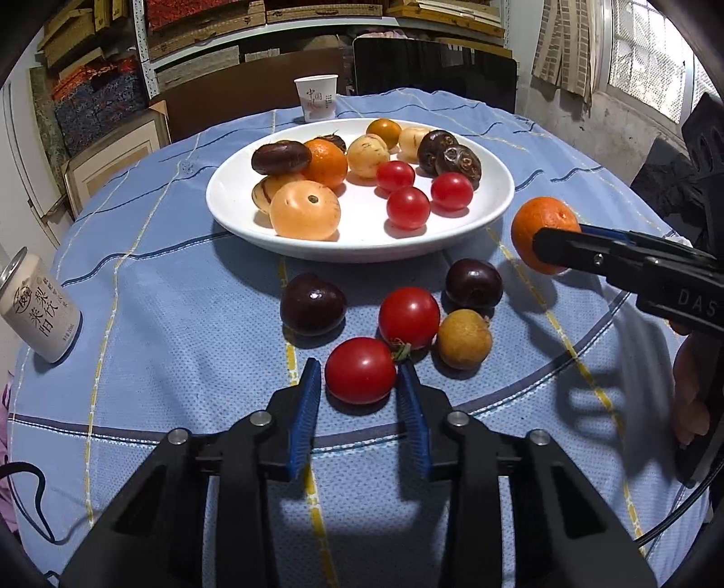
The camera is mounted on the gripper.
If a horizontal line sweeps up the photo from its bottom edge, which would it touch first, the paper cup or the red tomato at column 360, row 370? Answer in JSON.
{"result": "the red tomato"}
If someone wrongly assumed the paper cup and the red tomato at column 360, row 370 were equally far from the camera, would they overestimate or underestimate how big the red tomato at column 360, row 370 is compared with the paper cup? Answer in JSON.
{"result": "overestimate"}
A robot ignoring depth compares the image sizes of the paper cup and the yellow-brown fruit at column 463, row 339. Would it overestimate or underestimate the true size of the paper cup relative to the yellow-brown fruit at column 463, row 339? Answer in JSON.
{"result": "underestimate"}
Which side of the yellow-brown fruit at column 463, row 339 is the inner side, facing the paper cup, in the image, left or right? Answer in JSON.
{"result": "left"}
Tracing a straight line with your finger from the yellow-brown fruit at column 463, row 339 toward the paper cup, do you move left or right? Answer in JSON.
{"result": "left"}
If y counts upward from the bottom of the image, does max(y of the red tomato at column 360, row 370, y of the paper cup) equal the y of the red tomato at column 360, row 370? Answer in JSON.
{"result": "no"}
